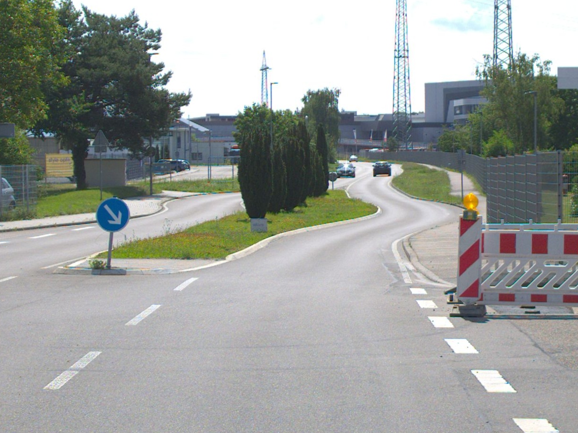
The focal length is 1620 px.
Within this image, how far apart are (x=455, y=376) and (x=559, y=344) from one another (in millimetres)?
3025

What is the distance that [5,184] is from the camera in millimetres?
56682

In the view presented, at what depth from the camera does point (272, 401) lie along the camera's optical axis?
39.4 ft

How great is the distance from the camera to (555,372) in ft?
46.0

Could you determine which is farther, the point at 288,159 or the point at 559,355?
the point at 288,159

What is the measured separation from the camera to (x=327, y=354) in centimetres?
1533

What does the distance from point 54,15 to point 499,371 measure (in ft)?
187

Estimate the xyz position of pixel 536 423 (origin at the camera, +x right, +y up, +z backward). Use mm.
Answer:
(1670, -1391, -10943)

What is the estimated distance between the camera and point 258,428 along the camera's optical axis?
10.6 metres

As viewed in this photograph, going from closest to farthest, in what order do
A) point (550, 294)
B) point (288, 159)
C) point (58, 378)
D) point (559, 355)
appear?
point (58, 378), point (559, 355), point (550, 294), point (288, 159)

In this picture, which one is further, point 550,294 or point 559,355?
point 550,294

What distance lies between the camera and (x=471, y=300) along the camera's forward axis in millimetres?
22371

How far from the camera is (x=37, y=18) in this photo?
221 feet

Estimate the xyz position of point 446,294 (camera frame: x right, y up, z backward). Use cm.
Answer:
(232, -114, -2391)

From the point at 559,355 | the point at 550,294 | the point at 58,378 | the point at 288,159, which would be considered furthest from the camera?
the point at 288,159

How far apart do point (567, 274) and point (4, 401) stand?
47.3 ft

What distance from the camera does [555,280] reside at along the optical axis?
80.5 feet

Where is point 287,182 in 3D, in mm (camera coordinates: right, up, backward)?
(-61, 1147, -55411)

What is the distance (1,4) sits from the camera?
73.6 m

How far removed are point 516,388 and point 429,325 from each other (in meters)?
5.57

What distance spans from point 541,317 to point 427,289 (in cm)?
484

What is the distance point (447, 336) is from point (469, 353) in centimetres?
162

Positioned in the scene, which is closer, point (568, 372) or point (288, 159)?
point (568, 372)
